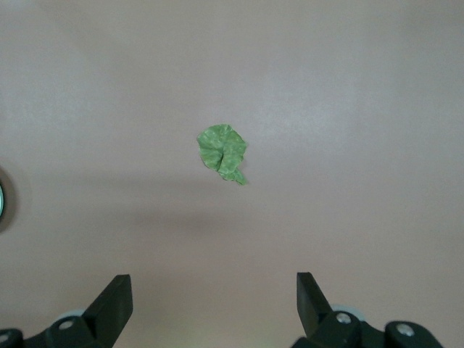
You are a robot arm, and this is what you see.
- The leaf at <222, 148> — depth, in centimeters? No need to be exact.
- Around 63 centimeters
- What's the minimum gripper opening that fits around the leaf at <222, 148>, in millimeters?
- Around 96 millimeters
